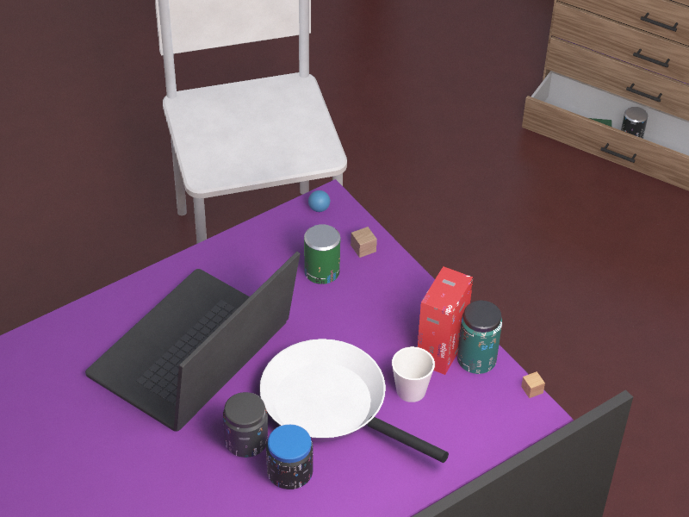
is point (252, 17) further away than 600 cm from cam

nope

Range to the pan near (331, 393)? Give it in cm.

285

What depth would a depth sensor at the camera report for the cube near (532, 384)? Give it in cm.

284

From the camera's point of view, is the box near (443, 316) more than 600 cm away?

nope

Say how far point (4, 217) is from point (226, 372). Give it in cm.

180

